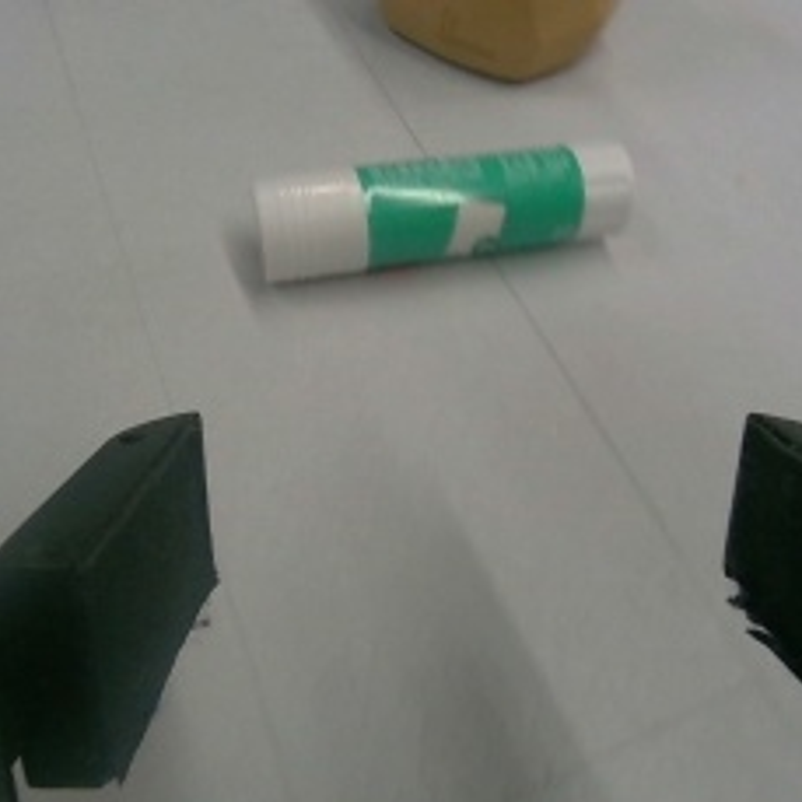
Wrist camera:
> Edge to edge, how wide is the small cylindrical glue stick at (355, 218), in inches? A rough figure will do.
1 inch
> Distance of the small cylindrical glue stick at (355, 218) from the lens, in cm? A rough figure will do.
18 centimeters
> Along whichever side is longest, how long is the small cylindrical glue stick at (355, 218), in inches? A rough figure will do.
4 inches
